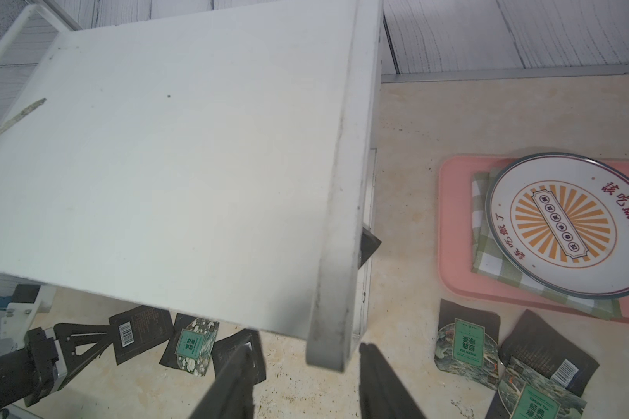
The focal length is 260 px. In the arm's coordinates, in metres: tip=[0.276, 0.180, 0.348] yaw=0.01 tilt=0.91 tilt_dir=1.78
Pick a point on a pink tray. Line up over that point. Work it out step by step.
Pink tray: pixel (457, 268)
Where the gripper would land: (309, 350)
Offset right in the image ≈ 0.147 m
Offset up in the image ≈ 0.086 m
Image right, in the arm's axes = (cos(yaw), sin(yaw)) = (cos(0.01), sin(0.01)) = (1.000, 0.010)
Image up, in the arm's axes = (-sin(yaw), cos(yaw)) = (-0.010, 1.000)
Move = offset right · image right + offset up · image up = 0.147 · (1.000, 0.010) + 0.086 · (-0.010, 1.000) = (0.146, 0.087) m
Target = tip + move = (0.276, 0.180) + (0.146, 0.087) = (0.422, 0.267) m
Distance to move = √(0.146² + 0.087²) = 0.170 m
Lined up before the move (within 0.02 m)? 0.170 ≥ 0.02, so no
